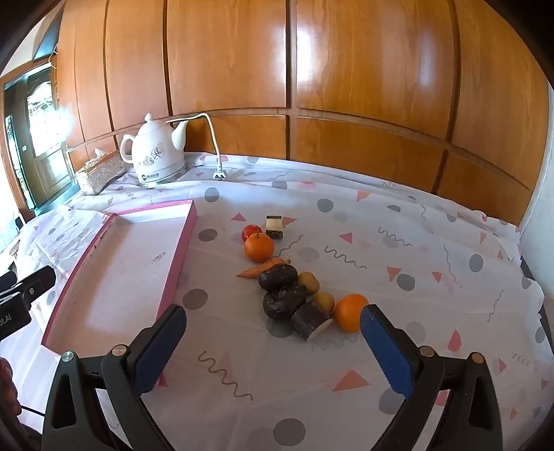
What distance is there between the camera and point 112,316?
20.3cm

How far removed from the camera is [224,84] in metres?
0.428

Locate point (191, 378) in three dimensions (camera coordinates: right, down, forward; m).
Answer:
(-0.077, 0.130, 0.164)

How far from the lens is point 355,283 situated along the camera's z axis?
26.1 centimetres

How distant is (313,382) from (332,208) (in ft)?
0.988

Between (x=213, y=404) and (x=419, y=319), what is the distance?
252 mm

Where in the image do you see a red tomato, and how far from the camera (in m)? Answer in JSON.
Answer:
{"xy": [251, 231], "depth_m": 0.309}

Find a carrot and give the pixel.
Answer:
(260, 270)

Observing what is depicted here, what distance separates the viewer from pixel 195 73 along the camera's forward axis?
0.423m

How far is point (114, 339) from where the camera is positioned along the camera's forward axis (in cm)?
18.0

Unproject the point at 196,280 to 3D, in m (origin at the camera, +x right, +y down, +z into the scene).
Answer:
(-0.097, 0.050, 0.258)

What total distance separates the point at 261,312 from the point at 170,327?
15.0cm

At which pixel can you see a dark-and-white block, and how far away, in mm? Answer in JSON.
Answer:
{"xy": [274, 226], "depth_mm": 312}

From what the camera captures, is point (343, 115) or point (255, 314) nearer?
point (255, 314)

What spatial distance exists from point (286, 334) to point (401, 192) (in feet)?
1.397

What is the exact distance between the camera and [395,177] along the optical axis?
0.441m

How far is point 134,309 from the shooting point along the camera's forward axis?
0.215 metres

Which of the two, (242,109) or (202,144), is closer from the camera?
(242,109)

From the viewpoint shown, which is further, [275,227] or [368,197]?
[368,197]

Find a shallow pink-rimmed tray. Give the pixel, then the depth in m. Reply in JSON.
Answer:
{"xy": [189, 222], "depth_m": 0.320}

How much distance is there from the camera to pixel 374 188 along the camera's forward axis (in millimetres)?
426
